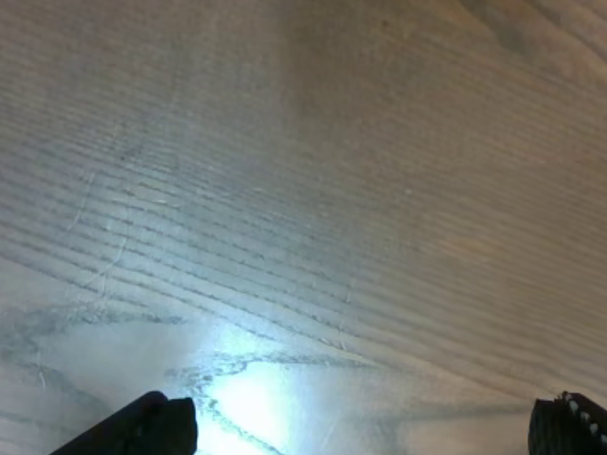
[request] Looking at this photo, what's the depth of the spot at pixel (x=215, y=274)?
[reply] Roughly 10 in.
[request] Work out whether the spot at pixel (x=131, y=86) or the spot at pixel (x=410, y=354) is the more distant one.
[reply] The spot at pixel (x=410, y=354) sits farther back.
[request] From the camera, how far is the spot at pixel (x=455, y=297)?
[reply] The depth is 11 in.
[request] Give me the depth of the spot at pixel (x=187, y=45).
[reply] 9 in.
